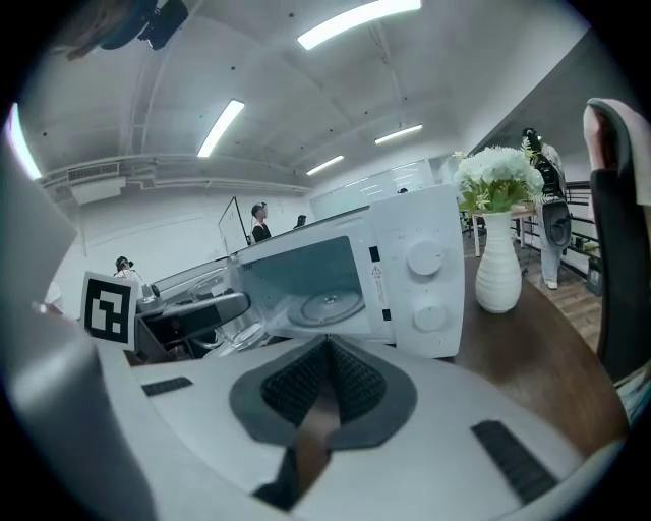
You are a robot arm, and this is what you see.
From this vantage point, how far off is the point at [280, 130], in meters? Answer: I'd say 3.027 m.
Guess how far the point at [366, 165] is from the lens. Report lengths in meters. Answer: Somewhere near 4.436 m.
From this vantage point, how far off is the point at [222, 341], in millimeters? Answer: 290 mm or so.
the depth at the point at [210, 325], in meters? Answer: Approximately 0.123 m.
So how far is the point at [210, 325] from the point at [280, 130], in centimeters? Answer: ~451.2 cm
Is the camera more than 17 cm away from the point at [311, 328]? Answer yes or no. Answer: Yes
